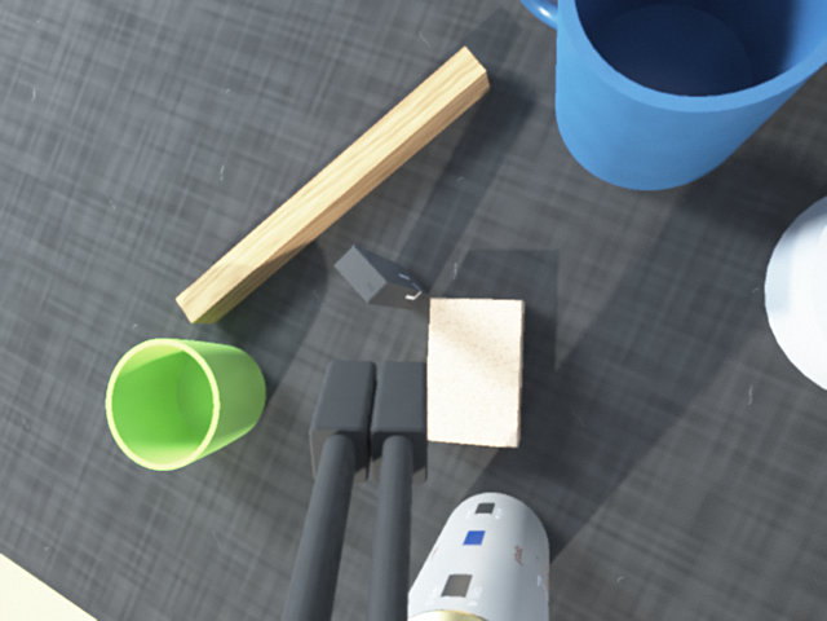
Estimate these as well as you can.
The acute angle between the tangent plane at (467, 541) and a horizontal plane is 90°.
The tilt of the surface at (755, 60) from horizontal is 88°.
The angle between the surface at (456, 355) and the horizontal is 0°.
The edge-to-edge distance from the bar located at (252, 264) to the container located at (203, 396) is 1.1 centimetres.
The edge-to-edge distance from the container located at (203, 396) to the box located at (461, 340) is 9.7 centimetres.
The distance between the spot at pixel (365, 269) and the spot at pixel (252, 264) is 10.0 centimetres.
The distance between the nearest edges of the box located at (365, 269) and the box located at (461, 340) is 0.7 centimetres.
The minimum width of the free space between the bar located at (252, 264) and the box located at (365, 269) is 4.4 centimetres.
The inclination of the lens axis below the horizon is 76°.
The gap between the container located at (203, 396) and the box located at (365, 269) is 8.6 centimetres.
